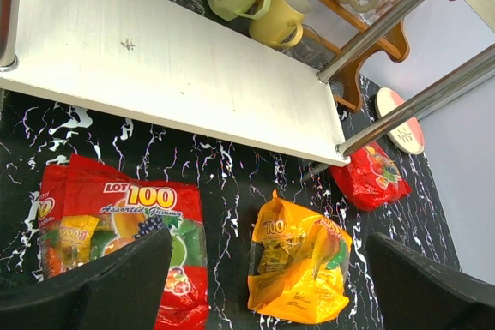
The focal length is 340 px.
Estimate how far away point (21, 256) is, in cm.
29.9
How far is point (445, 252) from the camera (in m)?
0.813
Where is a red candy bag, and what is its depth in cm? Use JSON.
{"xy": [371, 181], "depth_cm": 59.4}
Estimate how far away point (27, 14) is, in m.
0.321
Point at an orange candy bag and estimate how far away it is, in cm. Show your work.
Location: (300, 249)
Edge pixels: (295, 320), (306, 208)
Size in pixels = sqrt((306 - 295)^2 + (320 - 208)^2) = 113 px
Real size: about 14.3 cm
Depth = focal length * real size / size in pixels = 340 * 14.3 / 113 = 43.0 cm
